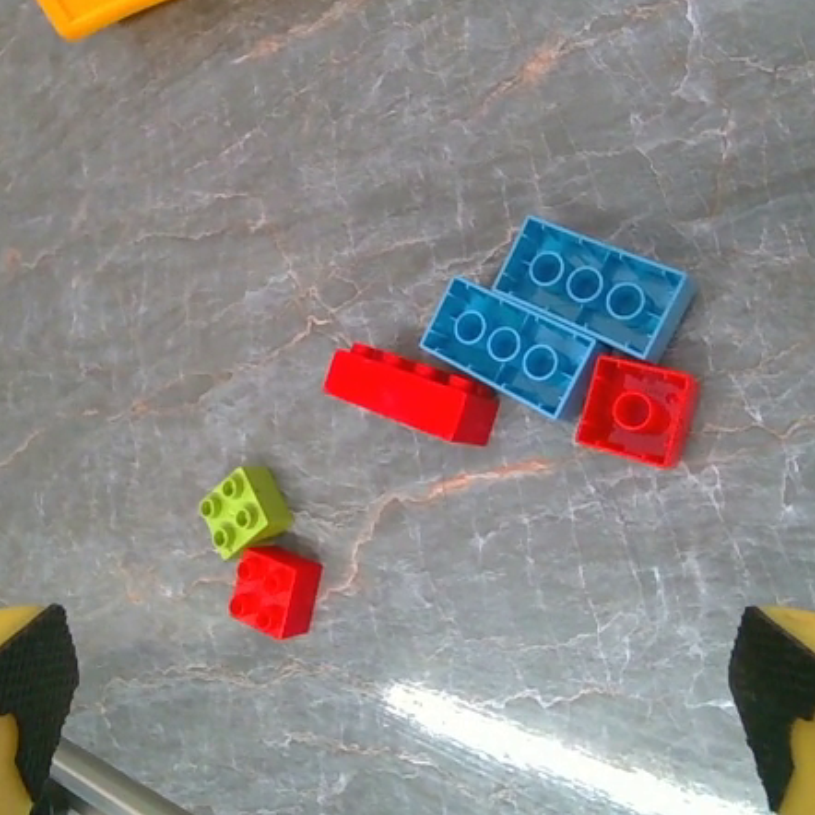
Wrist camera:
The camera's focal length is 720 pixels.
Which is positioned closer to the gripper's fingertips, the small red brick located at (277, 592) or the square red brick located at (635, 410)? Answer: the square red brick
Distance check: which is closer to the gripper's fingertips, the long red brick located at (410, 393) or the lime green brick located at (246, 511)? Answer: the long red brick
